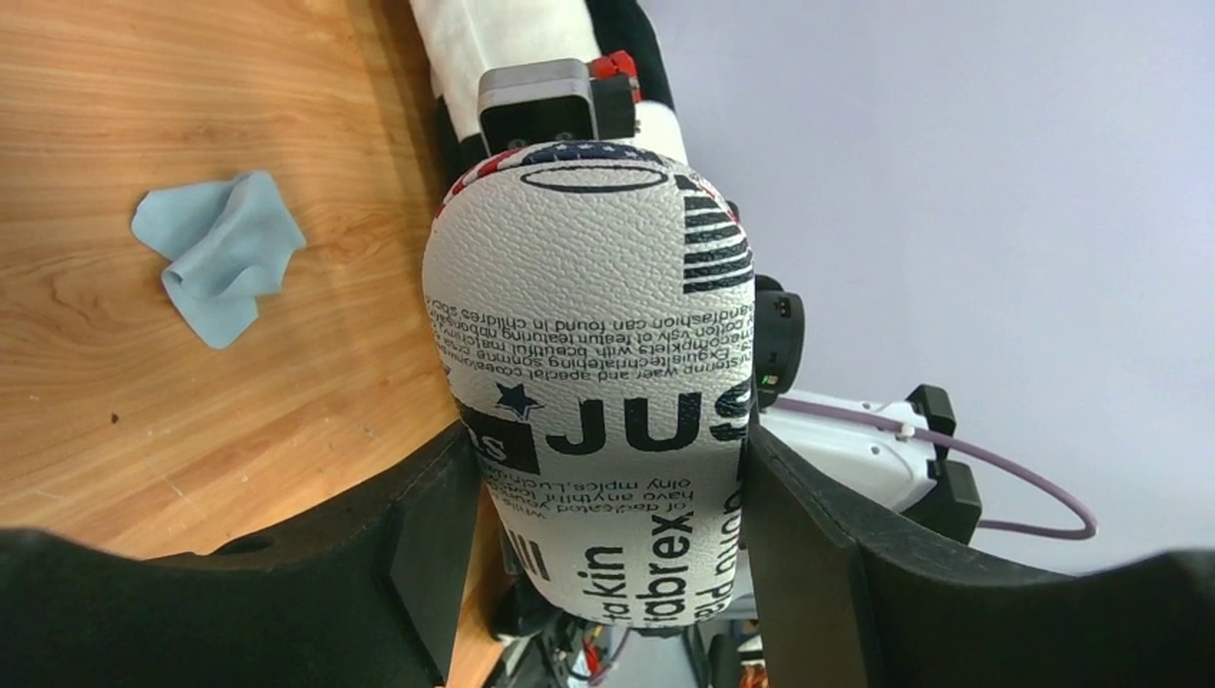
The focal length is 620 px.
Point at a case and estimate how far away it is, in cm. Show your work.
Position in the image: (602, 374)
Endpoints: (450, 384), (751, 384)
Size in the image = 751 − 450 = 301 px
Physical size ≈ 5.7 cm
Depth = focal length × physical size ÷ size in the image = 620 × 5.7 ÷ 301 = 11.7 cm
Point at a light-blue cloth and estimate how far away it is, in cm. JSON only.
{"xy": [217, 255], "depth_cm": 33.3}
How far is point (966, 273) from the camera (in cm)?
75.7
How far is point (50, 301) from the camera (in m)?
0.270
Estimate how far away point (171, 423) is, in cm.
30.9
